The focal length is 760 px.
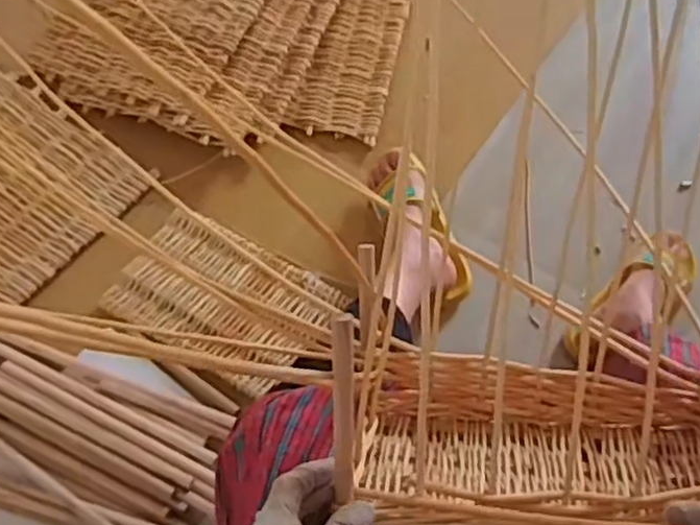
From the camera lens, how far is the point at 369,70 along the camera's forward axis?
49.51 inches

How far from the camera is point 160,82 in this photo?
1197 millimetres

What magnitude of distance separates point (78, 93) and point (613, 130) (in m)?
0.847

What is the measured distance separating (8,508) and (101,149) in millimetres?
535

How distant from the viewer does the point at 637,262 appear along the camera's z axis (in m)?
1.004

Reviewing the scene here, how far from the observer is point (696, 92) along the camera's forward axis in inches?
44.90

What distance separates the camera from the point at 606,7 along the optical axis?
132.3 cm

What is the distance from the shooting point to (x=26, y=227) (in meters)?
1.134

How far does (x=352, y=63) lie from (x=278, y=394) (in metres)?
0.723

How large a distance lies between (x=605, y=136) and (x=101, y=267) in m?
0.812

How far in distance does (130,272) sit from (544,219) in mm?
609

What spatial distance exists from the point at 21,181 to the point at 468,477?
82.6cm

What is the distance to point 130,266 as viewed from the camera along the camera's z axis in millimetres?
1110

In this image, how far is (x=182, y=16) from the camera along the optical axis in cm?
123.3

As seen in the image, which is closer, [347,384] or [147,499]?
[347,384]

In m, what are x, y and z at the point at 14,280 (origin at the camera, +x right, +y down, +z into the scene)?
(-0.460, 0.031, 1.098)

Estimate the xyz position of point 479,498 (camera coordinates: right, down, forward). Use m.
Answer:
(0.103, 0.188, 0.578)

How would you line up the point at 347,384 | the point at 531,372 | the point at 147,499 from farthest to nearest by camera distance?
the point at 147,499 > the point at 531,372 > the point at 347,384

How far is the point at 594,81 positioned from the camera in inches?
49.05

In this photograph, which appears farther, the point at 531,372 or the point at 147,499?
the point at 147,499

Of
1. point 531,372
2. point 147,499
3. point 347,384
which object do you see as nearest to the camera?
point 347,384

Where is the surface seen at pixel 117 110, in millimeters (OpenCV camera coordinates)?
(-344, -221, 1207)

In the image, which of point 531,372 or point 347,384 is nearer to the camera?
point 347,384
